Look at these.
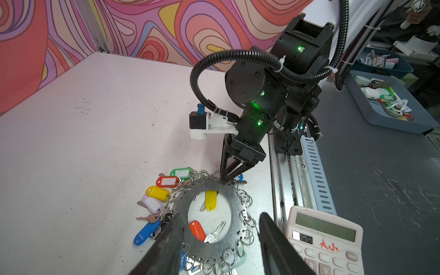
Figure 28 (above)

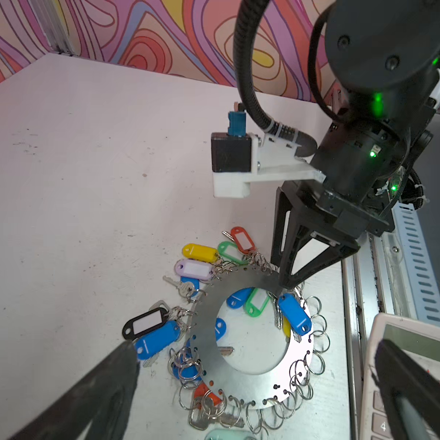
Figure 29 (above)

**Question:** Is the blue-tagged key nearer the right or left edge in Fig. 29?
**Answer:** right

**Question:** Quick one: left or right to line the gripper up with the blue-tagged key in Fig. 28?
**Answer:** left

